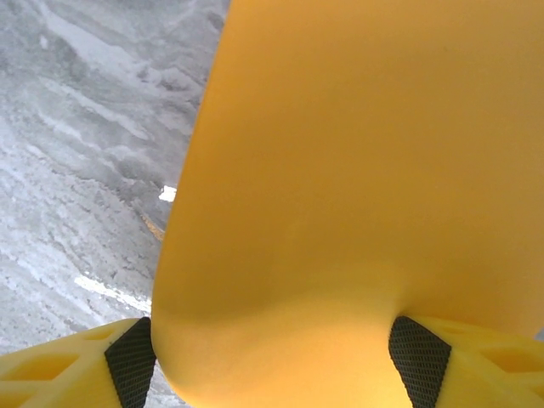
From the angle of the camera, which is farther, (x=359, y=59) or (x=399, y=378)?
(x=399, y=378)

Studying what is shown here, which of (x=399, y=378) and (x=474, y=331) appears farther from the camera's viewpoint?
(x=399, y=378)

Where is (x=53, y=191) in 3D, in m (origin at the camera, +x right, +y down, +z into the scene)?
(-0.066, -0.004, 0.099)

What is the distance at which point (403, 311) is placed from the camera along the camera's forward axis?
0.285 ft

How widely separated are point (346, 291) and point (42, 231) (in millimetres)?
96

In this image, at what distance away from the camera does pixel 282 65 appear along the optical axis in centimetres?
6.9

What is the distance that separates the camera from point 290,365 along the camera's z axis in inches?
3.70

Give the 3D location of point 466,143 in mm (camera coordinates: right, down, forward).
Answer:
(41, -13, 70)

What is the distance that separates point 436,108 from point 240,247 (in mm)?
54

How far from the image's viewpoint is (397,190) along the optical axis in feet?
0.249

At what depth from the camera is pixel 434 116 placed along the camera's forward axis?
0.069 meters

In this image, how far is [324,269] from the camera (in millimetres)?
84

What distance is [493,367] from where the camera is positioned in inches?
2.40

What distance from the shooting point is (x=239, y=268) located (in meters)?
0.084

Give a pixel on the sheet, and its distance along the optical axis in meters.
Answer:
(340, 170), 0.076 meters

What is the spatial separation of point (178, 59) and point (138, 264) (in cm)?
6.1

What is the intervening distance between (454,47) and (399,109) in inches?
0.59
